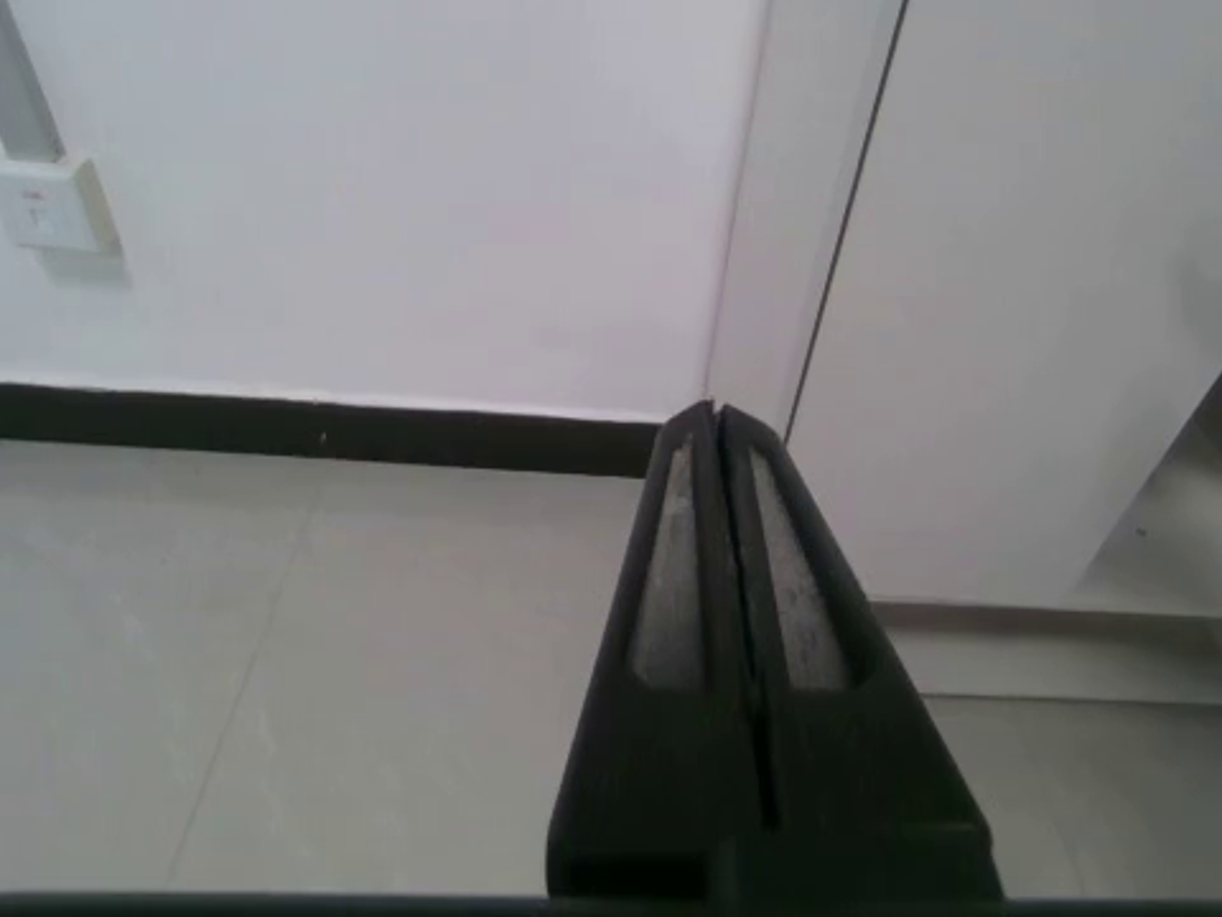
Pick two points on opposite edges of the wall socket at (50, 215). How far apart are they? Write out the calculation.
Real span ≈ 8.0 cm
Edges: (50, 161), (50, 250)
Span in pixels = 250 - 161 = 89 px
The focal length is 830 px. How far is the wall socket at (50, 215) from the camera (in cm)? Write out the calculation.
Distance = focal length × real span / span in pixels = 830 × 8.0 / 89 = 74.6 cm
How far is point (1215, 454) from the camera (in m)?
0.873
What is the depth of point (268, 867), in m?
0.637
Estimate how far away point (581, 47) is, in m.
0.676
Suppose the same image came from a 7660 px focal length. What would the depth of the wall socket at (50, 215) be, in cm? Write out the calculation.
Distance = focal length × real span / span in pixels = 7660 × 8.0 / 89 = 688.5 cm
